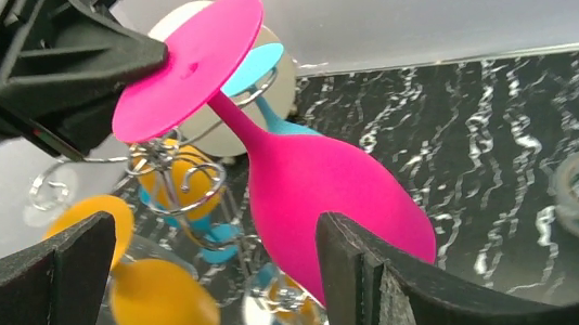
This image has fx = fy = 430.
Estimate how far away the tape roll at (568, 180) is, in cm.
47.1
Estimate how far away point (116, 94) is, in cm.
19.4
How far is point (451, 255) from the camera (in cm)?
50.7
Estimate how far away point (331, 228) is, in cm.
12.9
